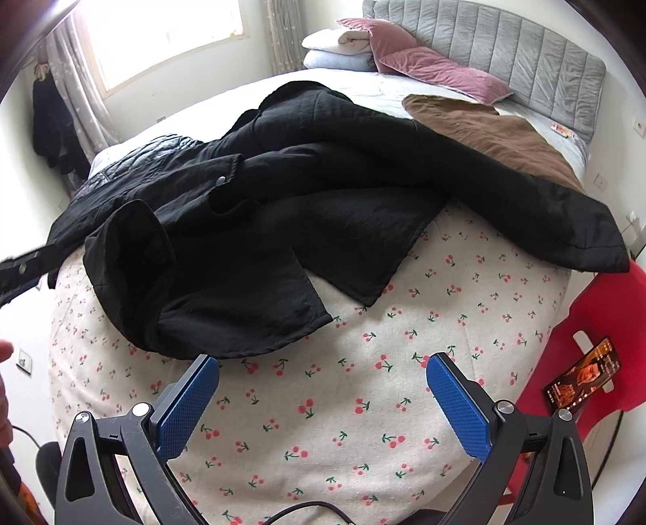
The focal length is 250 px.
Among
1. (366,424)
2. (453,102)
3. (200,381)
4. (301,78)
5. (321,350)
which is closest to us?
(200,381)

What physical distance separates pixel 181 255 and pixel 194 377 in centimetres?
20.5

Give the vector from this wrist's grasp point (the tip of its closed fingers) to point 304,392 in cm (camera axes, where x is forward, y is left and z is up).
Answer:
(6.5, 1.8, -5.9)

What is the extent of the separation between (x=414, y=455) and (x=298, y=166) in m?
0.33

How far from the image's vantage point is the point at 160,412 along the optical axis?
0.06m

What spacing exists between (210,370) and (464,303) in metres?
0.24

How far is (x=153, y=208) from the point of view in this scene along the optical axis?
309 mm

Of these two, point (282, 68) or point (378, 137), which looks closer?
point (378, 137)

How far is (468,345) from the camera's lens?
205 mm

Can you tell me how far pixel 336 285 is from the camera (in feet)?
0.83

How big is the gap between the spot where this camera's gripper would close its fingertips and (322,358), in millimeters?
89

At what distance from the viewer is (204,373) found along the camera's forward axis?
9.6 cm

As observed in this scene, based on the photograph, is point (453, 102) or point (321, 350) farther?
point (453, 102)

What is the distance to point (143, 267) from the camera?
18.8 cm

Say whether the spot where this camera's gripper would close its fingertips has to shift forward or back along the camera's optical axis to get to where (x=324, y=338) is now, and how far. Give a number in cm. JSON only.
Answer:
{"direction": "forward", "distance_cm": 9.5}

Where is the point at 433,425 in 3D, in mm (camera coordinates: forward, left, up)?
(167, -91, -123)

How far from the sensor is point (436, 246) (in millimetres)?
280

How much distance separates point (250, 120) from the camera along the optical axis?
38.4 centimetres

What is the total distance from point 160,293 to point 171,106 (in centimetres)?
248.7

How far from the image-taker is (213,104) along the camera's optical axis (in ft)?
2.89

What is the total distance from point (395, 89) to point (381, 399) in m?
1.10

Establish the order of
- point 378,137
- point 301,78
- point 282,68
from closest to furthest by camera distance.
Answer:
point 378,137 < point 301,78 < point 282,68

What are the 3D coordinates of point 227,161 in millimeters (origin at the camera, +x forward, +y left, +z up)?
(272, 123, 148)

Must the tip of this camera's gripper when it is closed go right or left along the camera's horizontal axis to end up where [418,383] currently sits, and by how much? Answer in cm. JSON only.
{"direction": "right", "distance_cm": 8.1}

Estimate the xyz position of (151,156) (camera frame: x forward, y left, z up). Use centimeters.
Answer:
(50.1, 47.6, 33.8)

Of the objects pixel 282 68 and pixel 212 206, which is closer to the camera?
pixel 212 206

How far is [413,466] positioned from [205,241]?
303 millimetres
